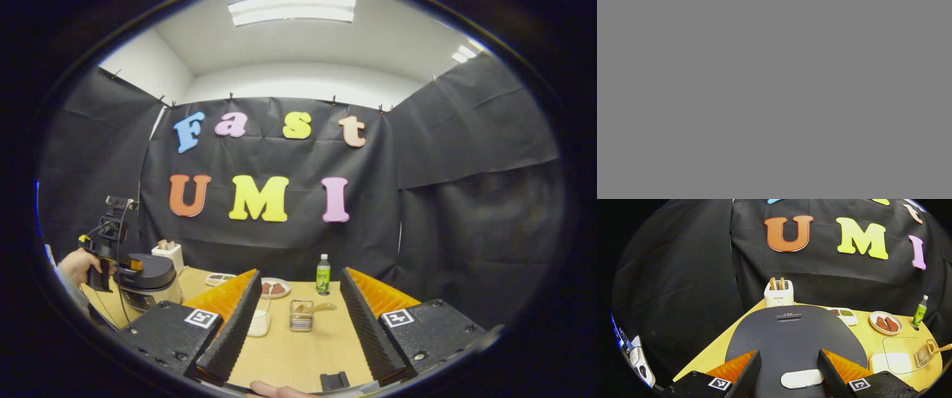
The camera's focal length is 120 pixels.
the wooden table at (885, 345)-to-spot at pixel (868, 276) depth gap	26.7 centimetres
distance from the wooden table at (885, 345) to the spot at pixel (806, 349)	41.5 centimetres
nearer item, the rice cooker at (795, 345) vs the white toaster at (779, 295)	the rice cooker
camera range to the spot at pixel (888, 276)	47.9 centimetres
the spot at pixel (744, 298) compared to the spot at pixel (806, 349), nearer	the spot at pixel (806, 349)
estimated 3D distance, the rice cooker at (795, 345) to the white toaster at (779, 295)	32.9 centimetres
